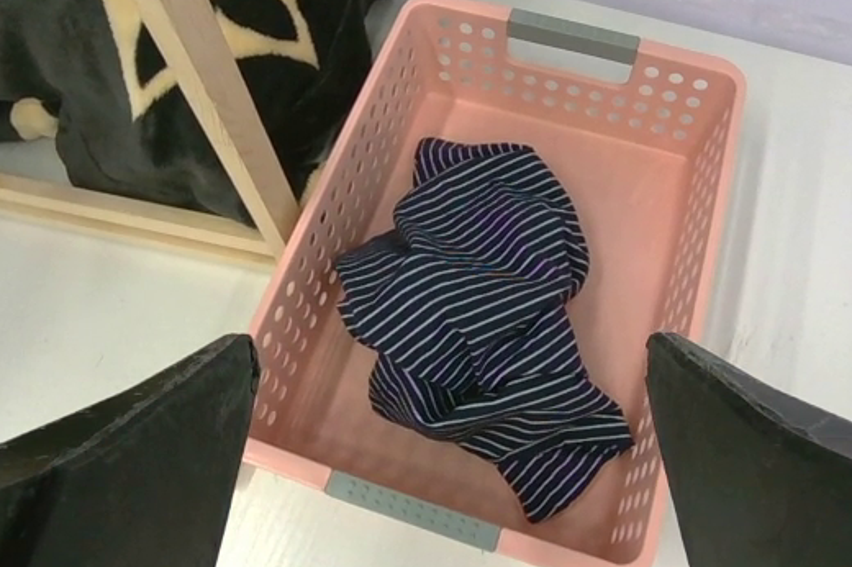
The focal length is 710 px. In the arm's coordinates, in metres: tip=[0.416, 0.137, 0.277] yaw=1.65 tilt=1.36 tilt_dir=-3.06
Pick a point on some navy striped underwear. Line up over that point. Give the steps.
Navy striped underwear: at (487, 313)
Going straight down, the gripper lands at: (458, 517)
Offset right in the picture ~ 0.015 m
Offset up in the picture ~ 0.083 m
Picture right, in the arm's axes = (cos(yaw), sin(yaw)) = (cos(1.65), sin(1.65)) = (-0.079, 0.997)
Picture up, in the arm's axes = (-sin(yaw), cos(yaw)) = (-0.997, -0.079)
Move = offset right * picture right + offset up * picture up = 0.015 * (-0.079, 0.997) + 0.083 * (-0.997, -0.079) = (-0.084, 0.008) m
Target = tip + move = (0.416, 0.137) + (-0.084, 0.008) = (0.332, 0.145) m
Distance to move = sqrt((-0.084)**2 + 0.008**2) = 0.084 m
Lined up before moving (within 0.02 m)? 0.084 >= 0.02, so no
